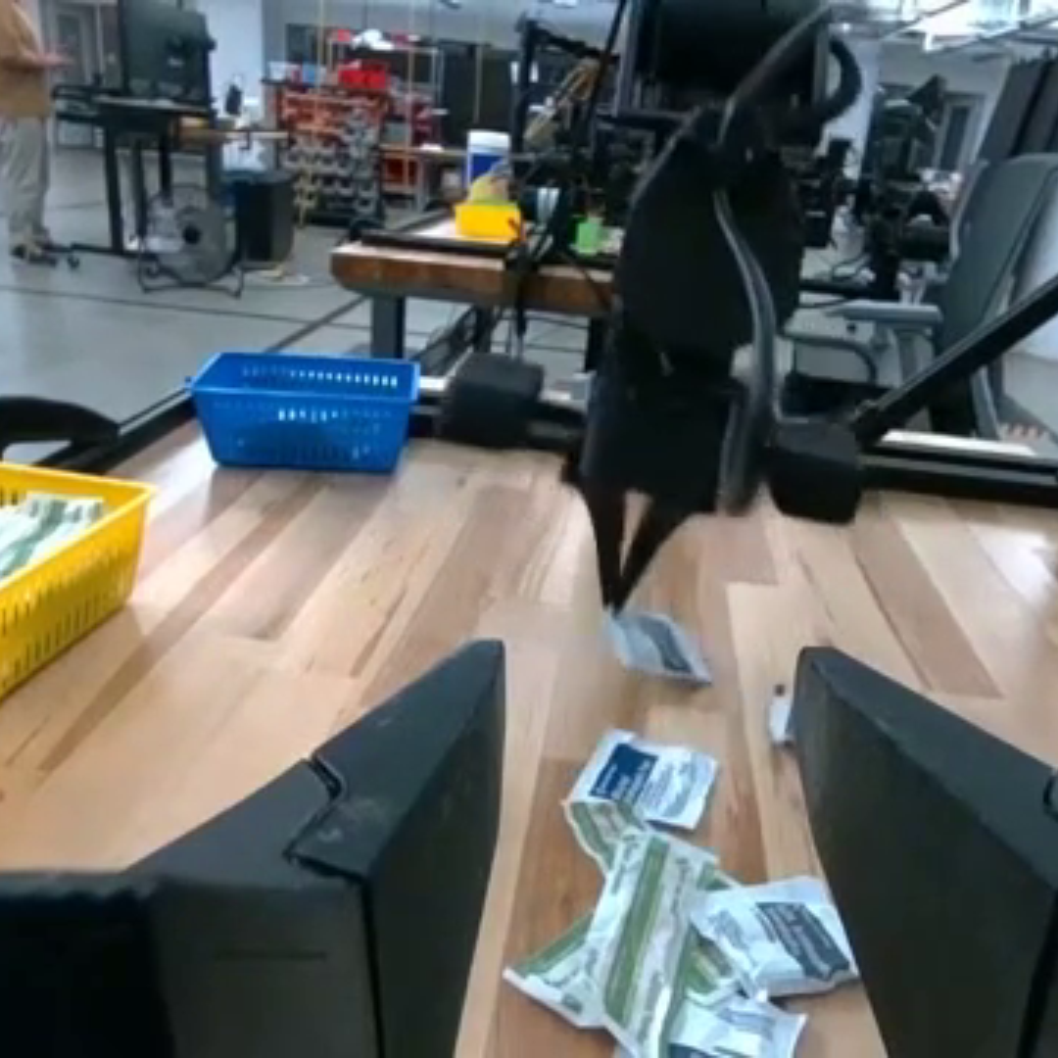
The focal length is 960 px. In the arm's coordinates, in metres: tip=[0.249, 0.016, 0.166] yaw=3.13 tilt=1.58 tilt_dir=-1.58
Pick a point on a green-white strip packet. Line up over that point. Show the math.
Green-white strip packet: pixel (636, 936)
Going straight down, the gripper lands: below the image
Gap right in the image ≈ 0.022 m
Gap up in the image ≈ 0.148 m
Image right, in the arm's axes = (cos(yaw), sin(yaw)) = (cos(3.13), sin(3.13)) = (-1.000, 0.012)
Image up, in the arm's axes = (-sin(yaw), cos(yaw)) = (-0.012, -1.000)
Move = gap right · image right + gap up · image up = 0.022 · (-1.000, 0.012) + 0.148 · (-0.012, -1.000) = (-0.024, -0.148) m
Target = tip + move = (0.249, 0.016) + (-0.024, -0.148) = (0.225, -0.132) m
Length of the move = √((-0.024)² + (-0.148)²) = 0.150 m
Lined up to begin with (within 0.02 m)? 0.150 ≥ 0.02, so no
